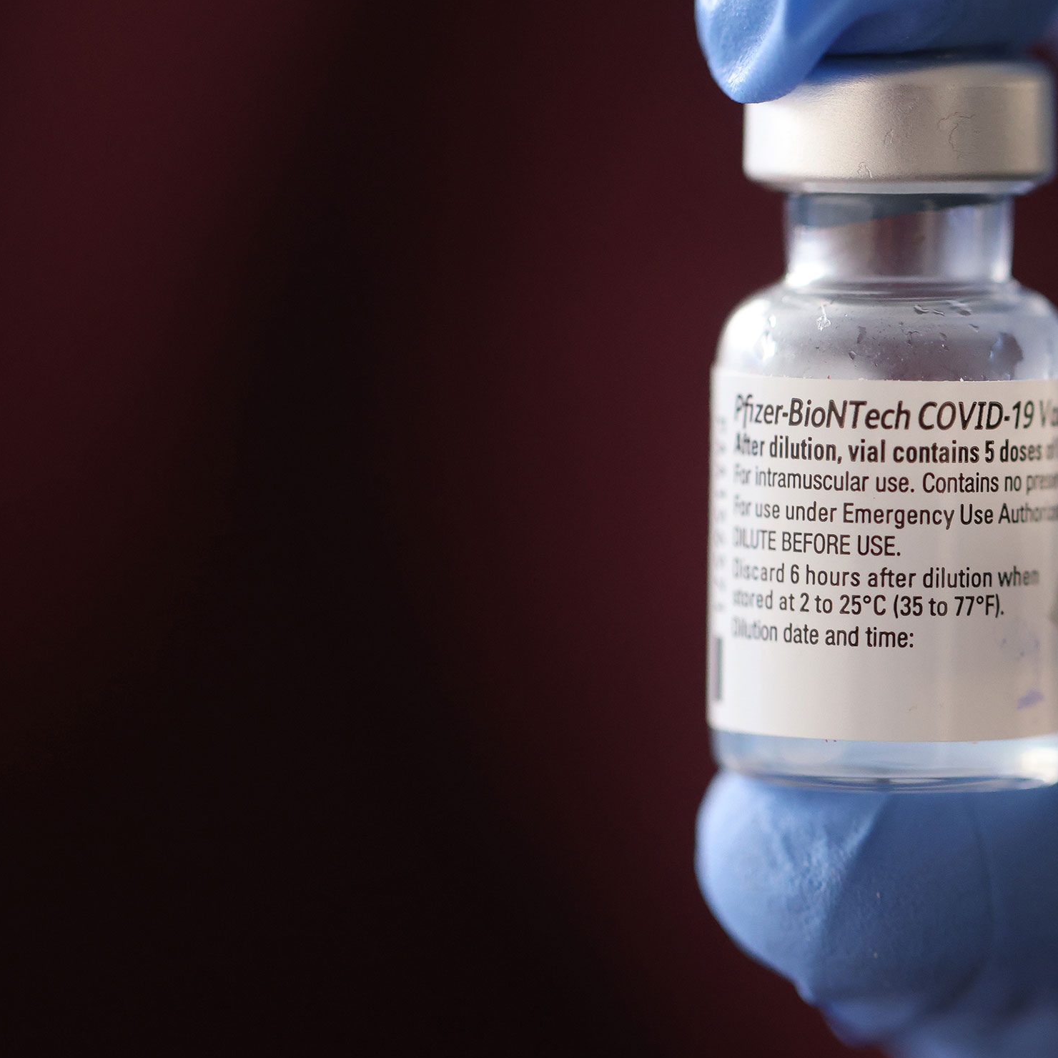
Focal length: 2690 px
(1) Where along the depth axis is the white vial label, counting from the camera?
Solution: 11.6 cm
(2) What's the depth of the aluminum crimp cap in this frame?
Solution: 11.5 cm
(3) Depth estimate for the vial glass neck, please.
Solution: 12.0 cm
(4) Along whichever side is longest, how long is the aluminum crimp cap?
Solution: 1.3 cm
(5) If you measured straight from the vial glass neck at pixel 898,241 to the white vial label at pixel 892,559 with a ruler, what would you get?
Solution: 1.5 cm
